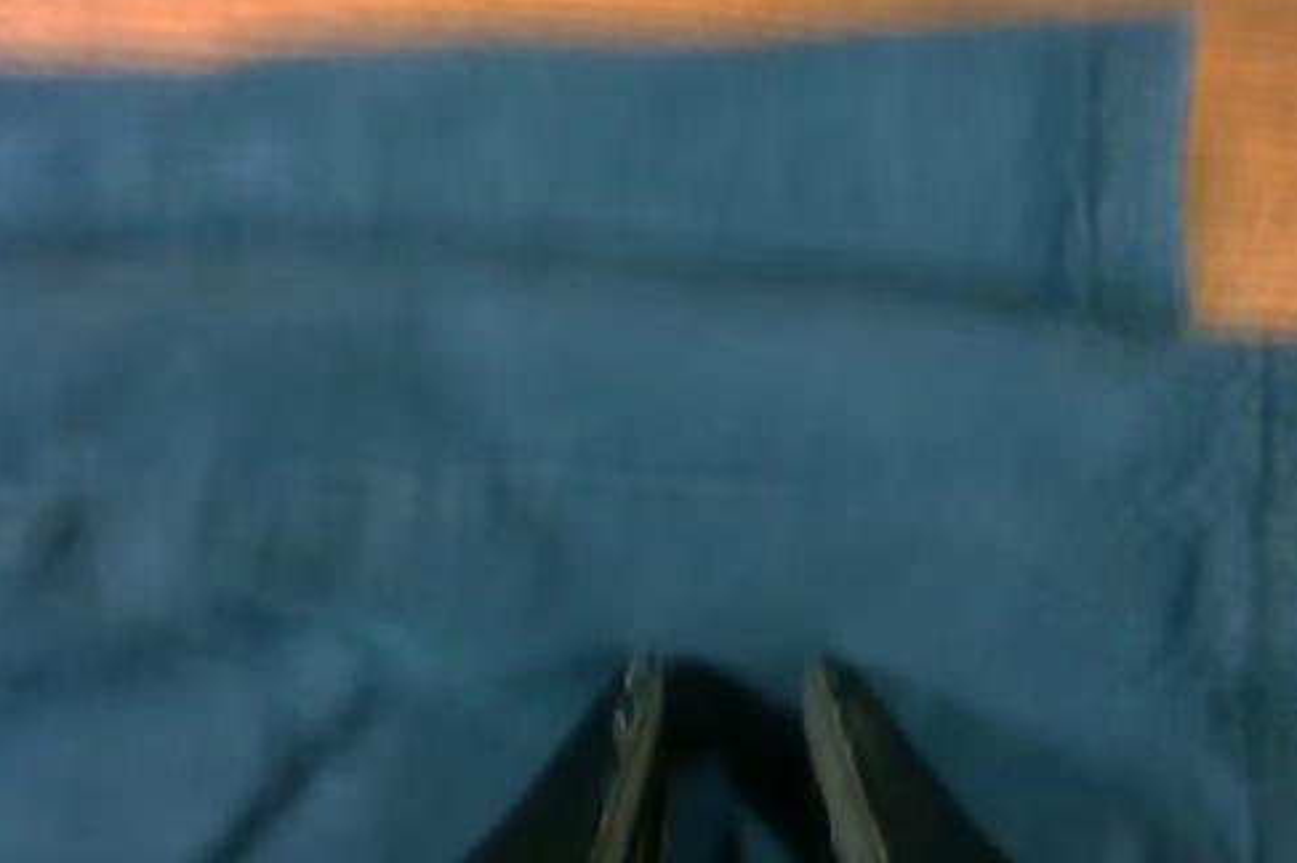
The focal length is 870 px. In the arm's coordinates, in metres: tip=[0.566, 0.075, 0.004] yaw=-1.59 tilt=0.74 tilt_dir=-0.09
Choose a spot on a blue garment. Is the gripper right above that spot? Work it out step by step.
Blue garment: at (486, 366)
Going straight down, the gripper lands at: (745, 692)
Gap right in the image ~ -0.035 m
Gap up in the image ~ 0.041 m
Image right, in the arm's axes = (cos(yaw), sin(yaw)) = (cos(-1.59), sin(-1.59)) = (-0.019, -1.000)
Image up, in the arm's axes = (-sin(yaw), cos(yaw)) = (1.000, -0.019)
Move = gap right * image right + gap up * image up = -0.035 * (-0.019, -1.000) + 0.041 * (1.000, -0.019) = (0.042, 0.034) m
New position = tip + move = (0.566, 0.075) + (0.042, 0.034) = (0.608, 0.109) m
Length of the move = sqrt(0.042**2 + 0.034**2) = 0.054 m
Lined up (within 0.02 m)? 0.054 >= 0.02, so no
